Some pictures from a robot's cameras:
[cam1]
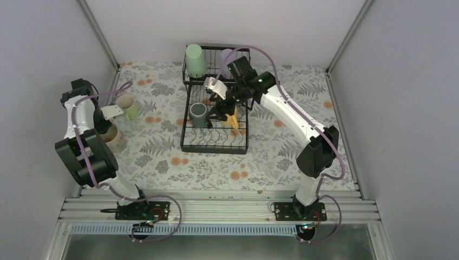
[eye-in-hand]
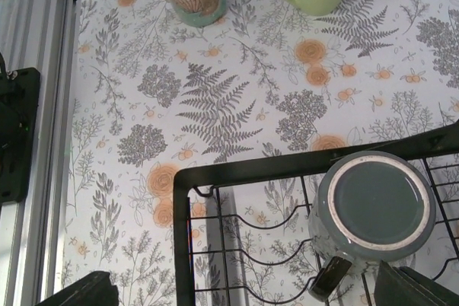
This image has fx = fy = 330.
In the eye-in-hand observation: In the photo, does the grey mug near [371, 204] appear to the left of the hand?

No

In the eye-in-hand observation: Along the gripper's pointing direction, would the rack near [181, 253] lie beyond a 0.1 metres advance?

Yes

